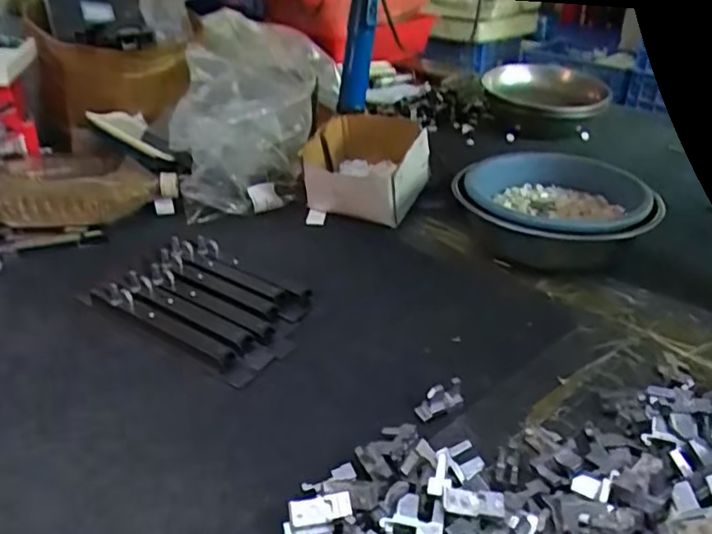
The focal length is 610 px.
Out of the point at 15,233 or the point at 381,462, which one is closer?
the point at 381,462

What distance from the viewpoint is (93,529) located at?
37.4 centimetres

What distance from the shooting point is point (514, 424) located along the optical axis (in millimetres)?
471

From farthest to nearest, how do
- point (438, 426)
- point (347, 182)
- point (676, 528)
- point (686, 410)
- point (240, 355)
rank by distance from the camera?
point (347, 182) > point (240, 355) > point (438, 426) > point (686, 410) > point (676, 528)

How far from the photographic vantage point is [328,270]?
25.57 inches

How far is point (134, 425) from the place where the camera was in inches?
17.79

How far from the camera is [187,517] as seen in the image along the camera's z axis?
1.253 ft

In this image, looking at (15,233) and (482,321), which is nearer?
(482,321)

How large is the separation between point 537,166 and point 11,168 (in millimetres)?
634

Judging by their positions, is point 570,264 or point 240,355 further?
point 570,264

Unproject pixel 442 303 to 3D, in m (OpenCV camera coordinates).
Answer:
(0.086, 0.036, 0.609)

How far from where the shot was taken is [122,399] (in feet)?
1.56

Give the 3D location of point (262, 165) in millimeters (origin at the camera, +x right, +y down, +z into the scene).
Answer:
(-119, -129, 780)

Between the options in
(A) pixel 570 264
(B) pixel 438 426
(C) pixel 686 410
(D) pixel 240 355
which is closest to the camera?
(C) pixel 686 410

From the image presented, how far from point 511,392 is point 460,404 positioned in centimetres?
5.3

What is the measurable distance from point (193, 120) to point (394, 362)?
0.38 m

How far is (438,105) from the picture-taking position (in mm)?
1109

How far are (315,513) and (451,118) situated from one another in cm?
86.0

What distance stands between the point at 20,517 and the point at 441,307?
384mm

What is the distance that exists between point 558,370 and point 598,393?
40 millimetres

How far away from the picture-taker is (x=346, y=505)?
369mm

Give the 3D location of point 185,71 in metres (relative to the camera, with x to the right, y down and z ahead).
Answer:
(-0.248, -0.284, 0.889)

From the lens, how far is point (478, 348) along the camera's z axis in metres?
0.54
